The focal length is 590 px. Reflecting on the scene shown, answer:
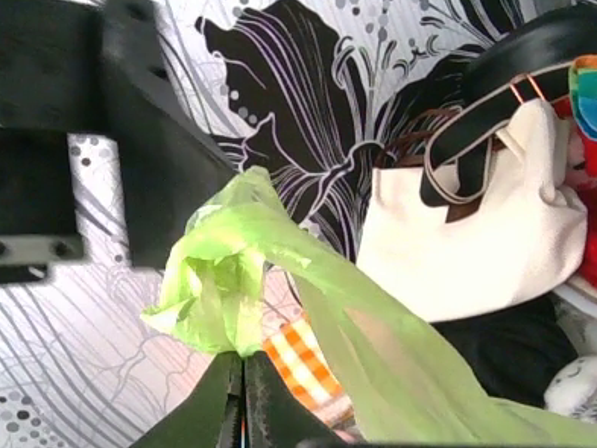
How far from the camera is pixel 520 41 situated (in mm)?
700

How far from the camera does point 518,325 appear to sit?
2.170 feet

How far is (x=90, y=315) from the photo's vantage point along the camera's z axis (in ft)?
2.329

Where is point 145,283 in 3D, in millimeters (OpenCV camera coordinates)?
(-194, 75, 730)

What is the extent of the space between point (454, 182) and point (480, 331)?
0.594ft

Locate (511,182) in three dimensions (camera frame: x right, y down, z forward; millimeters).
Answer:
(227, -42, 665)

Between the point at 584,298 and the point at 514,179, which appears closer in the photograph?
the point at 584,298

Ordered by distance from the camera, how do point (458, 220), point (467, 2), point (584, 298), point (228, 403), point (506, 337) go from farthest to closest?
1. point (467, 2)
2. point (458, 220)
3. point (506, 337)
4. point (584, 298)
5. point (228, 403)

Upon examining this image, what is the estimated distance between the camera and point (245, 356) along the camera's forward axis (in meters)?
0.133

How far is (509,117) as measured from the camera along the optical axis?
670 mm

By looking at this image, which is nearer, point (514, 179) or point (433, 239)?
point (514, 179)

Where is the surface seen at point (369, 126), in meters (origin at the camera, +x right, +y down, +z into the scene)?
(0.091, -0.125, 0.803)

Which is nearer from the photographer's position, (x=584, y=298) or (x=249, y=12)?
(x=584, y=298)

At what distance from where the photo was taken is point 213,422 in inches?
3.56

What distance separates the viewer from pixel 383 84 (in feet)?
2.593

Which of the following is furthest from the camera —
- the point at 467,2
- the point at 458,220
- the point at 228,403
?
the point at 467,2

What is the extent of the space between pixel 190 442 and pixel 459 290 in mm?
630

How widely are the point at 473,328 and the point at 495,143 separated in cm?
21.4

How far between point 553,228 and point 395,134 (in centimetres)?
28.8

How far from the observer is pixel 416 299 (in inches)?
28.55

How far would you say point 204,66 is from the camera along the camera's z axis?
0.674m

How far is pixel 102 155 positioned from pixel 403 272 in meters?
0.387

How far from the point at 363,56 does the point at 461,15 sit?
0.480ft
